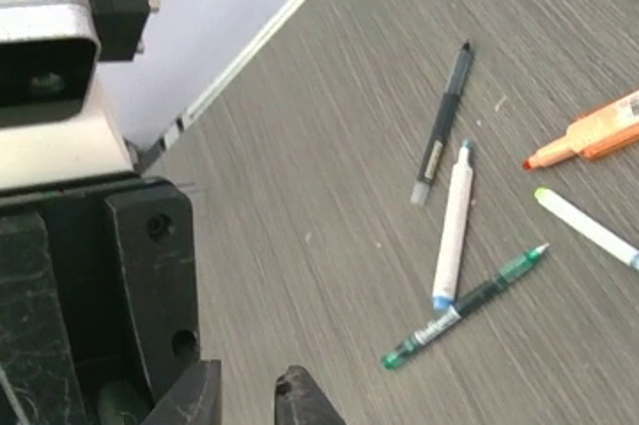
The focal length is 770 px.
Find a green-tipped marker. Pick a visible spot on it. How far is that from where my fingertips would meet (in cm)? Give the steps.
Where the fingertips would meet: pixel (244, 377), depth ≈ 14.9 cm
Green-tipped marker: pixel (521, 264), depth ≈ 43.3 cm
Forward = object depth - fingertip depth = 43.3 - 14.9 = 28.4 cm
Right of the fingertips ≈ 15.1 cm
Down from the fingertips ≈ -2.9 cm
Straight-line distance = √(forward² + right² + down²) = √(28.4² + 15.1² + (-2.9)²) = 32.3 cm
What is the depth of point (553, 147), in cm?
43.6
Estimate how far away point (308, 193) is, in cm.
59.2
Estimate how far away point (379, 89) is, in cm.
57.1
